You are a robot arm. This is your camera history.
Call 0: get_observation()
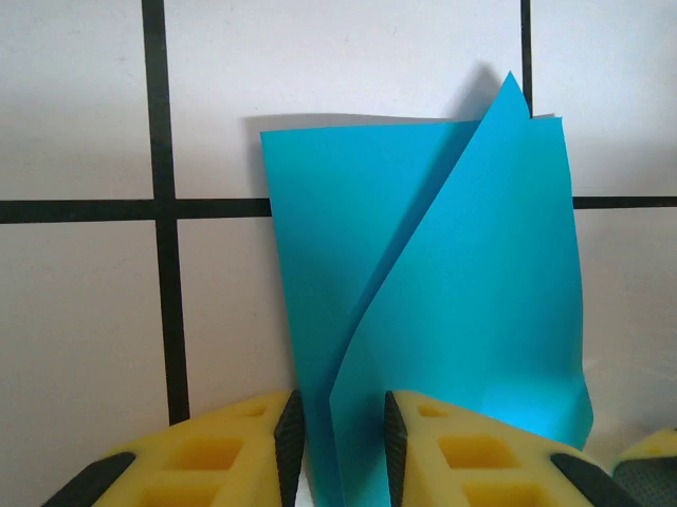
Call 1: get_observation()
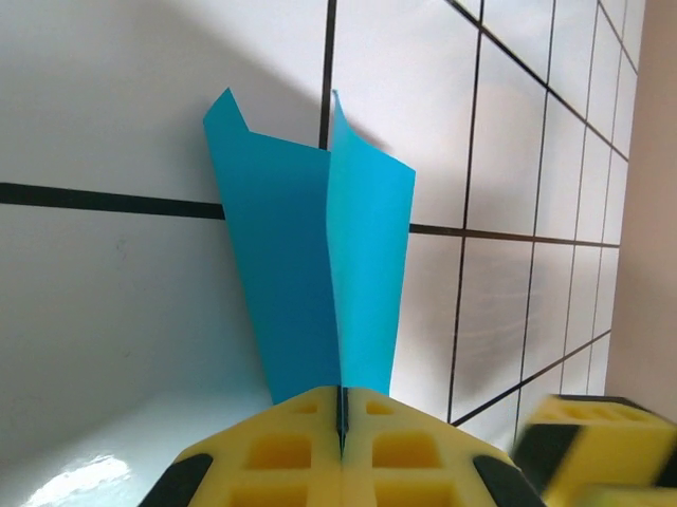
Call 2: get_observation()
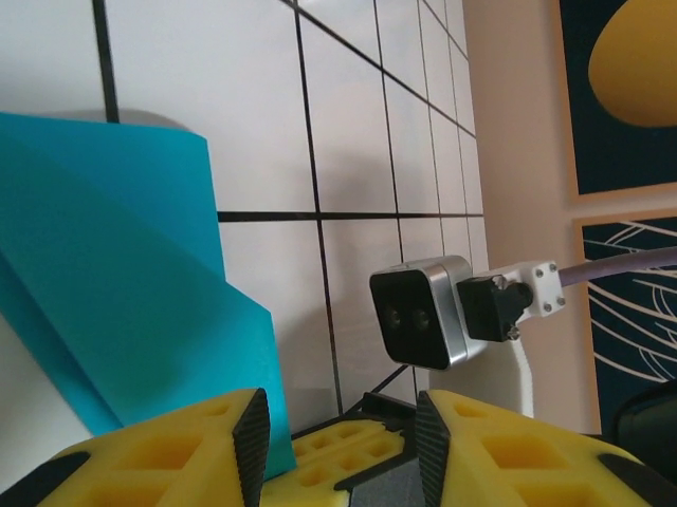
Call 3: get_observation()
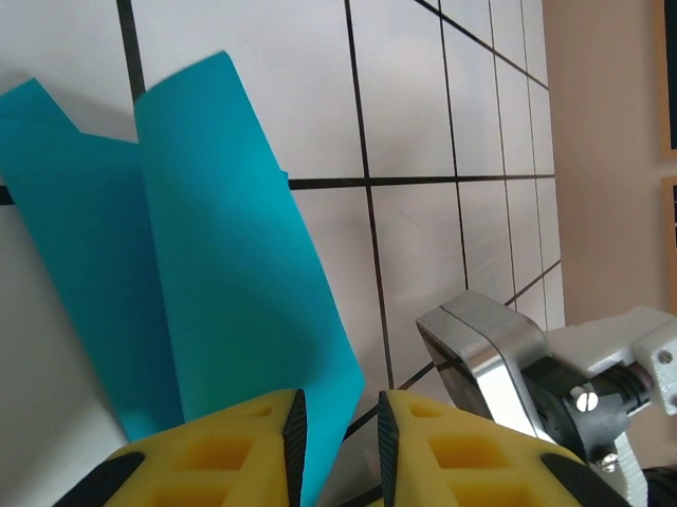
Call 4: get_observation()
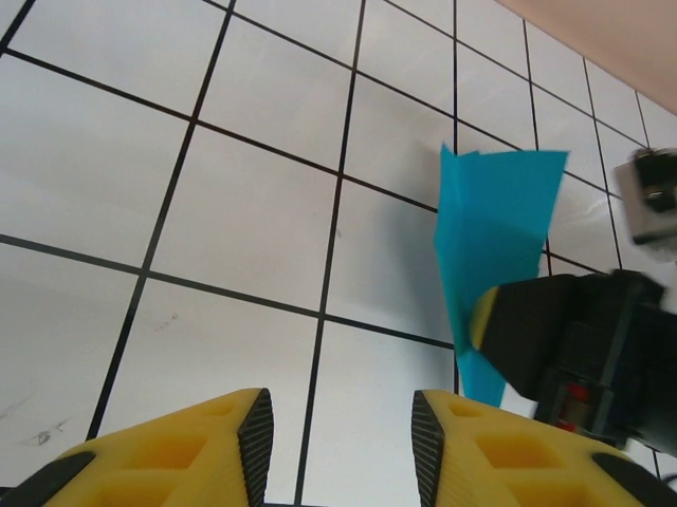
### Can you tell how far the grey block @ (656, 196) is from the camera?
approx. 6.8 inches

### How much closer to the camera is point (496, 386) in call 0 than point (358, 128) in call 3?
2.7 inches

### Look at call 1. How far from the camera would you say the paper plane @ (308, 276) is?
approx. 4.6 inches

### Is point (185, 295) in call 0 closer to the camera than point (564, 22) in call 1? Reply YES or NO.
YES

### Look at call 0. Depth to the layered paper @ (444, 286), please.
approx. 4.1 inches

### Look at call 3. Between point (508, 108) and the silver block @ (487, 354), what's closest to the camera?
the silver block @ (487, 354)

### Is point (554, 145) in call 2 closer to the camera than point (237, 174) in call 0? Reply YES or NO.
NO

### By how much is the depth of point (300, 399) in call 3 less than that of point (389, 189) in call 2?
7.6 inches

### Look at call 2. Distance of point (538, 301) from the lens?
approx. 6.2 inches

